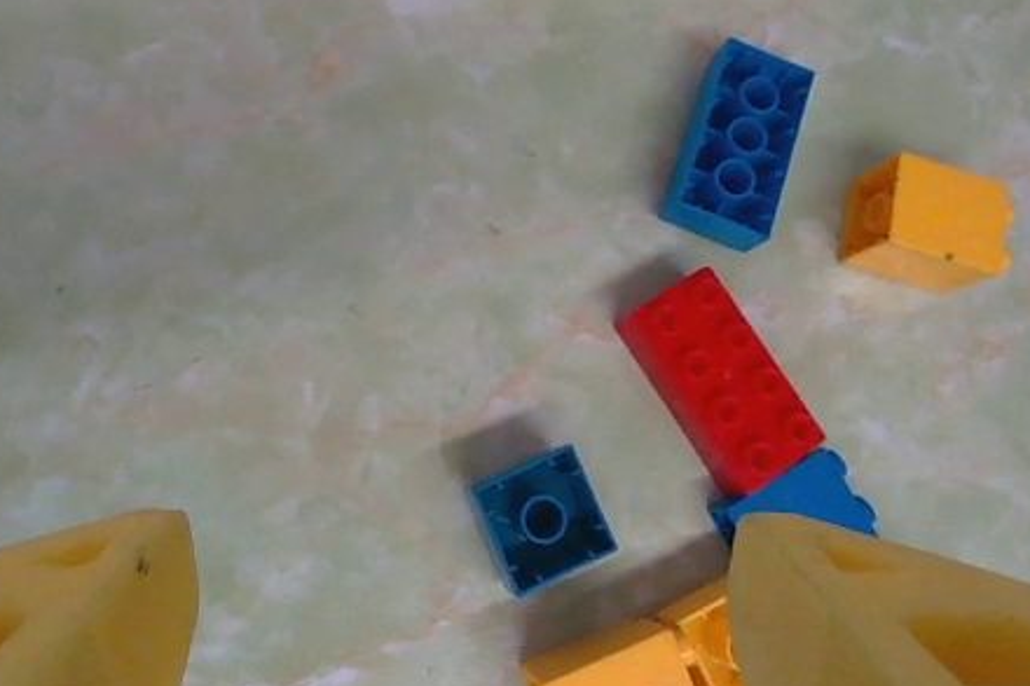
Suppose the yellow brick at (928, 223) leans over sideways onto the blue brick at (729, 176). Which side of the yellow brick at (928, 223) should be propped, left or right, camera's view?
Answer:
Left
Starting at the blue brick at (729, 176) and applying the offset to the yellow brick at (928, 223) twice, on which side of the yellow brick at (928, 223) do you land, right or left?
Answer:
Right
